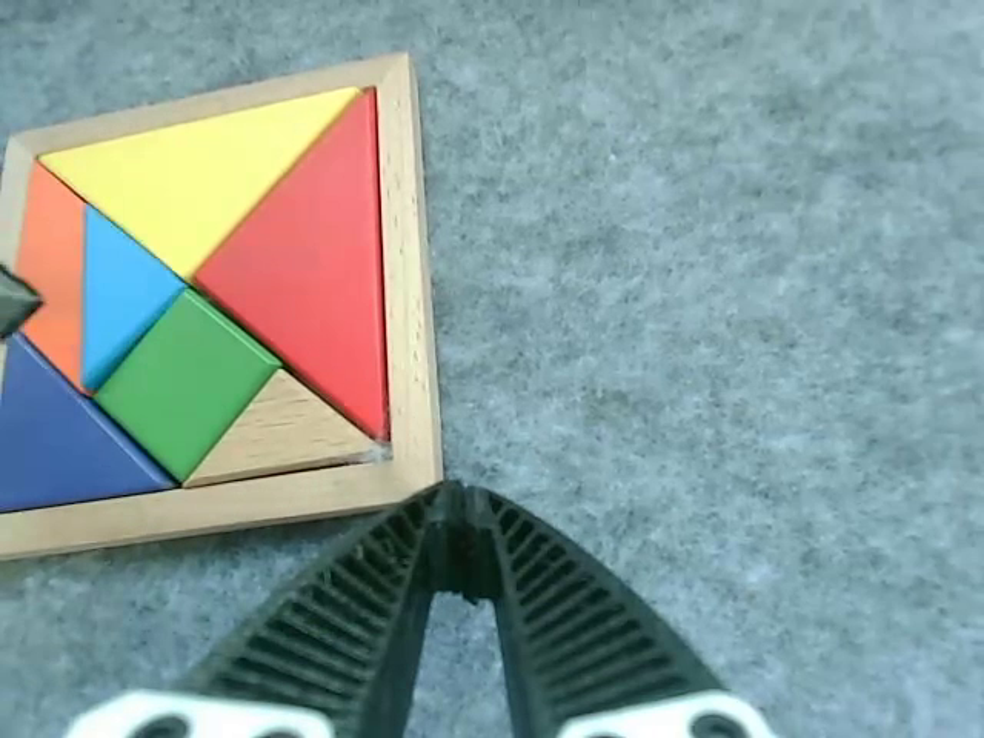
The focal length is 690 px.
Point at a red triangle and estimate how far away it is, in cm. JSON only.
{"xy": [295, 272], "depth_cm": 16.4}
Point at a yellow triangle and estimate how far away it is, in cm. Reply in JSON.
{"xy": [176, 185], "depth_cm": 17.8}
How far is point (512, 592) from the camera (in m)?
0.096
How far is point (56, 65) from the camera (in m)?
0.214
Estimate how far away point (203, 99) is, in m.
0.187
